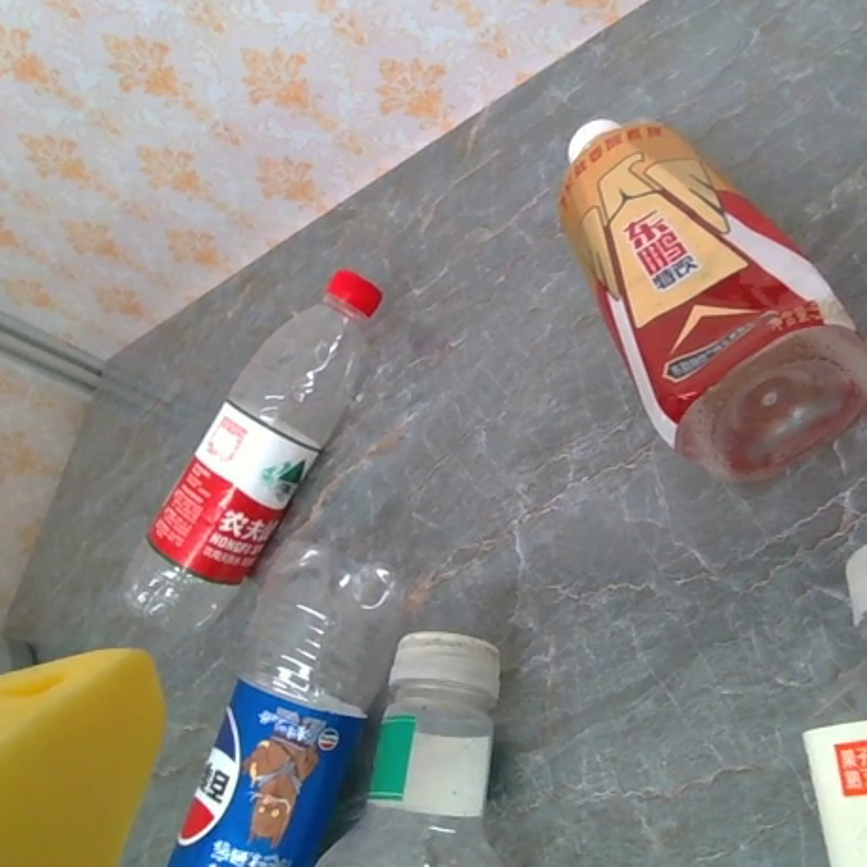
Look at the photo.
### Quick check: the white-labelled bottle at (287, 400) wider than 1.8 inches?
Yes

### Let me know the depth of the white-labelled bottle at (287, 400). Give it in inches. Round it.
16

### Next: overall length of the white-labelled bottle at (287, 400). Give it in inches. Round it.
9

